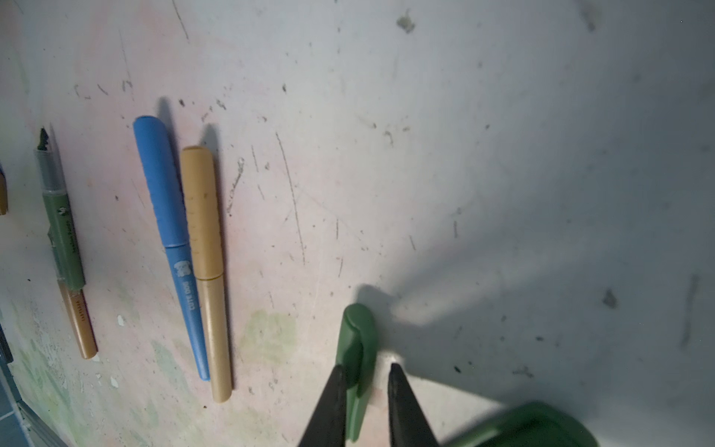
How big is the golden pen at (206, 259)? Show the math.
Physical span: about 13.8 cm
Opposite edges: (195, 146), (221, 402)
Apparent span = sqrt((221 - 195)^2 + (402 - 146)^2) = 257 px
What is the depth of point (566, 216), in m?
0.067
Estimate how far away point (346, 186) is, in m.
0.093
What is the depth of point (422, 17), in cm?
7.1
